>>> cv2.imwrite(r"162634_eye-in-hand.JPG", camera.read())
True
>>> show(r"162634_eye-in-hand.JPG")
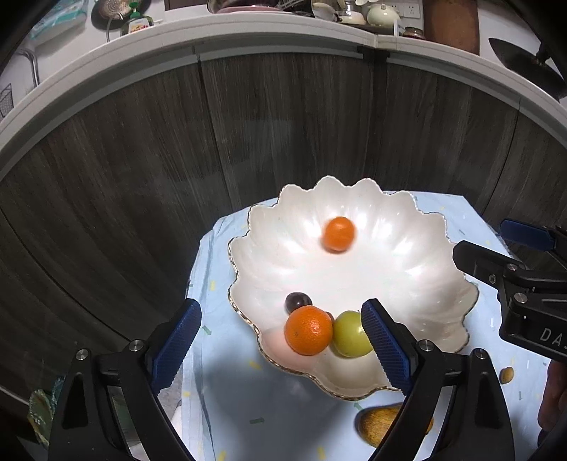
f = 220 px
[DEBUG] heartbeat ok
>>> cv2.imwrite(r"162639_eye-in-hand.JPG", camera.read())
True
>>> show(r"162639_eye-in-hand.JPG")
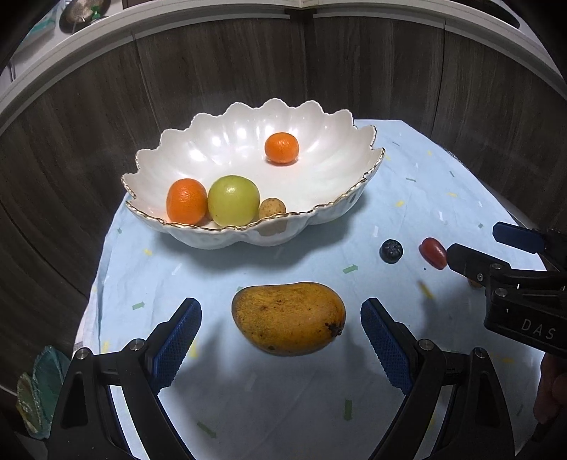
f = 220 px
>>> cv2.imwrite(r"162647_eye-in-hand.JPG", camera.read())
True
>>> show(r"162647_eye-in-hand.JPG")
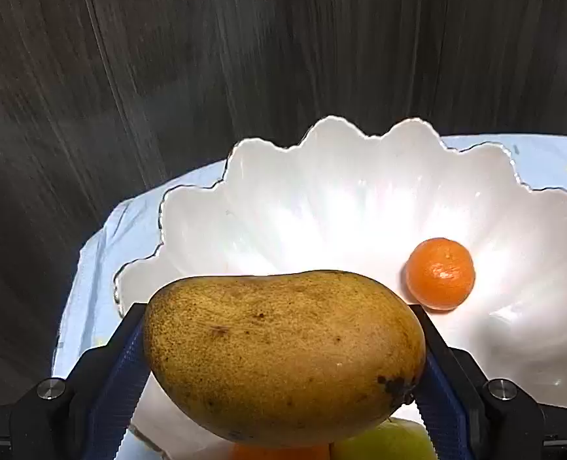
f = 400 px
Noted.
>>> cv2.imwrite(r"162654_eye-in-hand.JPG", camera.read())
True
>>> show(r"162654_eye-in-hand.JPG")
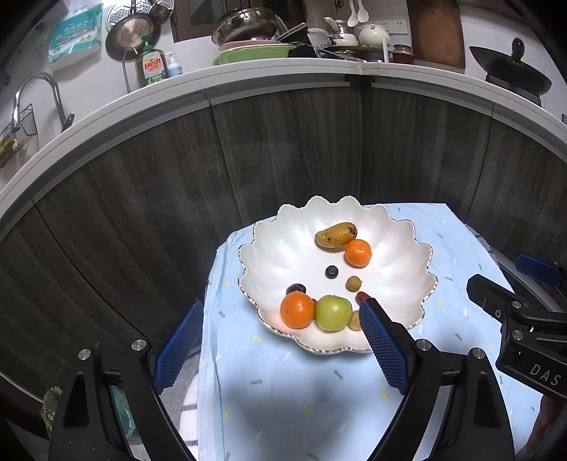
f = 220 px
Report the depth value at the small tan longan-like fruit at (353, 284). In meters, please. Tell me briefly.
Approximately 0.304 metres.
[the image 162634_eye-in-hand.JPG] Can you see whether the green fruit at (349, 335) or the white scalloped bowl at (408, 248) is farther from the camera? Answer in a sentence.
The farther one is the white scalloped bowl.
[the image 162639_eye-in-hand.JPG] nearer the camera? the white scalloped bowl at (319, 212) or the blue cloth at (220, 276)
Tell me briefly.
The white scalloped bowl.
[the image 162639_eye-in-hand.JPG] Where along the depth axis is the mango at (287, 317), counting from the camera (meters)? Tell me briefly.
About 0.121 metres from the camera.
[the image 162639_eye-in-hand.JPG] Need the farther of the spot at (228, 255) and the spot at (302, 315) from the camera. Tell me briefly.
Farther: the spot at (228, 255)
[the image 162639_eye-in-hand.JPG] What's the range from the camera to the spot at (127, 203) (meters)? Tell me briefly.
0.140 metres, roughly.
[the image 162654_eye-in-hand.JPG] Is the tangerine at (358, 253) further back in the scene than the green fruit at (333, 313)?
yes
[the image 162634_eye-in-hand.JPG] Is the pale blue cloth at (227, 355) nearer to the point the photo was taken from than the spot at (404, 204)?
yes
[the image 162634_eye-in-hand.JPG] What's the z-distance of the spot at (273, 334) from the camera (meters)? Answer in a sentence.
Its depth is about 0.188 metres.
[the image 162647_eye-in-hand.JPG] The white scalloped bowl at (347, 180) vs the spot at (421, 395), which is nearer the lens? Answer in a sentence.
That's the spot at (421, 395).
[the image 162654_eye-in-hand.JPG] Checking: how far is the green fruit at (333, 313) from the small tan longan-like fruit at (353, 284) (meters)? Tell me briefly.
Approximately 0.077 metres.
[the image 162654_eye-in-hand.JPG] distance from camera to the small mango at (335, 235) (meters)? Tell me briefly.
About 0.345 metres.
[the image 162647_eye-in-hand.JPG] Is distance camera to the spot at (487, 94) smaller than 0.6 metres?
yes
